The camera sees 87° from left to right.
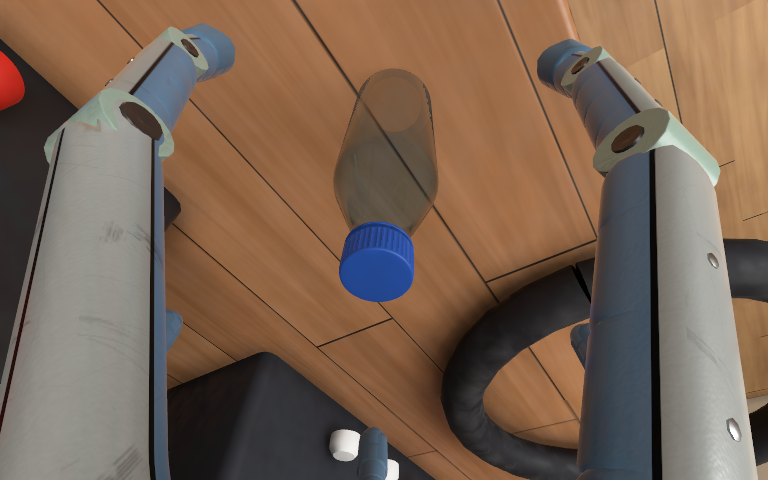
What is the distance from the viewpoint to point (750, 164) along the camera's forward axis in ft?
3.971

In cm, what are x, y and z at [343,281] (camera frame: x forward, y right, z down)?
(17.3, -1.7, 1.8)

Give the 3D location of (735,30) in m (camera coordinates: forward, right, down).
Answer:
(0.995, 0.869, -0.518)

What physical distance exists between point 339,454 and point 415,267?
300mm

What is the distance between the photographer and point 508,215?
386 mm

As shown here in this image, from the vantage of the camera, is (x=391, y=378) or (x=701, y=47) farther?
(x=701, y=47)

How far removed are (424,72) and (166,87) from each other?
0.844ft

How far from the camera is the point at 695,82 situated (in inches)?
42.32

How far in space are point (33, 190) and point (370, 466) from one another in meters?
0.298

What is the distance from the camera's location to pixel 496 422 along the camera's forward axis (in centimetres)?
62.9

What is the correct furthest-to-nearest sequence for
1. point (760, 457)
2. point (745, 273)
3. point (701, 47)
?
point (701, 47) > point (760, 457) > point (745, 273)

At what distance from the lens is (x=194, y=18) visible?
29.4 cm

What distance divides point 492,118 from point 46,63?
36.0 cm

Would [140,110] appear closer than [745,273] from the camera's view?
Yes

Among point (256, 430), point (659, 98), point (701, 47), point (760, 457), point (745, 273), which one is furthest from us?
point (659, 98)

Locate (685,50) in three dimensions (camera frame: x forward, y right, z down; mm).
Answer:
(1028, 771, -484)

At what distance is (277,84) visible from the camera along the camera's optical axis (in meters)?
0.321

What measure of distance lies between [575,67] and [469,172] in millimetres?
254

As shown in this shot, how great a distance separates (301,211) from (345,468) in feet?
1.306

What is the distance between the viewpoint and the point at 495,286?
44.6 centimetres

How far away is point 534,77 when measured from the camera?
1.005 feet

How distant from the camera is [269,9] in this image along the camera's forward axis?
28.8 centimetres

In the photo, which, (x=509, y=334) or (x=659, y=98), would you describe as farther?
(x=659, y=98)
